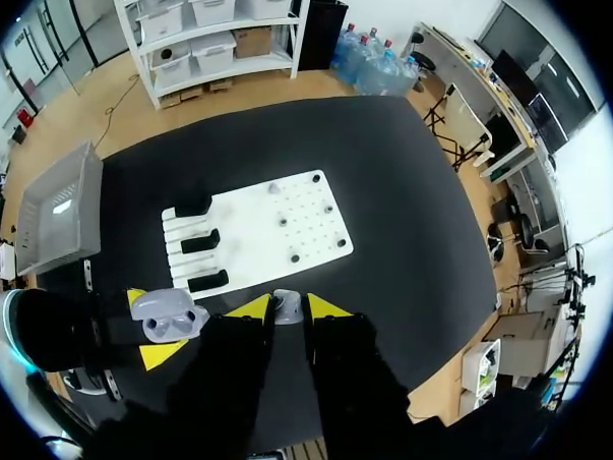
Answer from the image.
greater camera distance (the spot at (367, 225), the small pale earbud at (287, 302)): the spot at (367, 225)
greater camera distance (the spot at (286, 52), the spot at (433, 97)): the spot at (433, 97)
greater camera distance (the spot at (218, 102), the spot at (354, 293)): the spot at (218, 102)
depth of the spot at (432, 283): 37.0 cm
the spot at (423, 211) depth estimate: 40.9 cm
